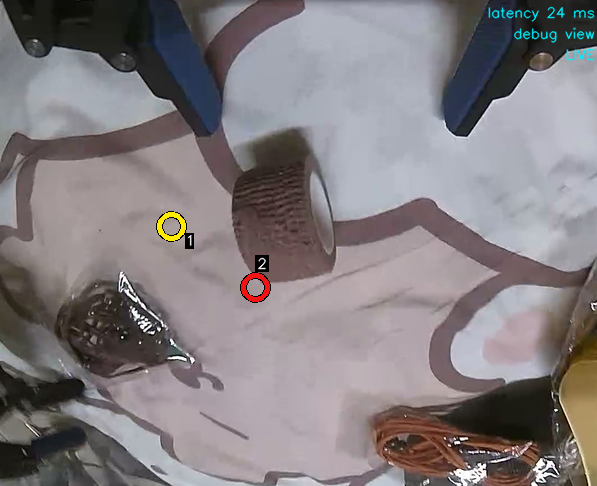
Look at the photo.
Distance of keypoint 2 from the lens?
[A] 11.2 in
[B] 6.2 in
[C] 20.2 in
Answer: [B] 6.2 in
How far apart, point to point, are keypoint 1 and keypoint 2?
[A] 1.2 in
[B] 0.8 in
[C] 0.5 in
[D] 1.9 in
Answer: [D] 1.9 in
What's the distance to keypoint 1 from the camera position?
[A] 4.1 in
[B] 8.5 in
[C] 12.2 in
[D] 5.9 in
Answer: [D] 5.9 in
